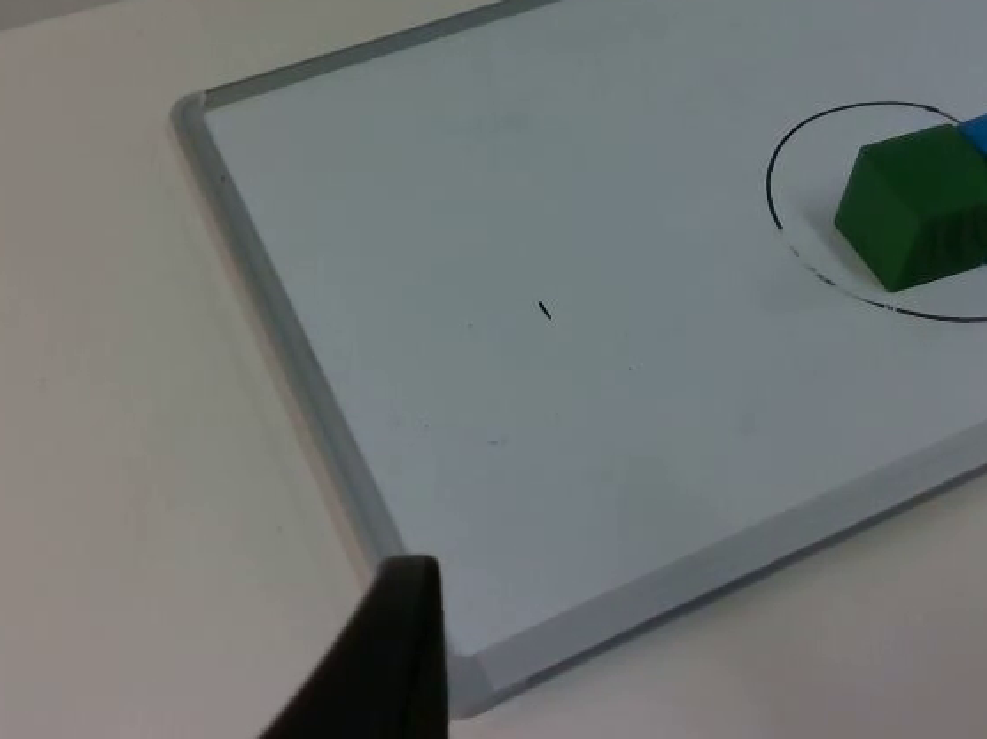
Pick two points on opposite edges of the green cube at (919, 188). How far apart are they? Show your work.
Physical size ≈ 6.7 cm
Edges: (905, 136), (945, 276)
Size in the image = √((945 - 905)² + (276 - 136)²) = 146 px
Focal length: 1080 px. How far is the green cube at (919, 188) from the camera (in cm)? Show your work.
Distance from the camera = focal length × physical size / size in the image = 1080 × 6.7 / 146 = 49.6 cm
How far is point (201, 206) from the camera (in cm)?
57.1
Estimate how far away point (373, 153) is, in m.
0.589
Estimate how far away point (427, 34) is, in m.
0.656
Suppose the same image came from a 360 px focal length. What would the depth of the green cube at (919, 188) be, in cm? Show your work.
Distance from the camera = focal length × physical size / size in the image = 360 × 6.7 / 146 = 16.5 cm
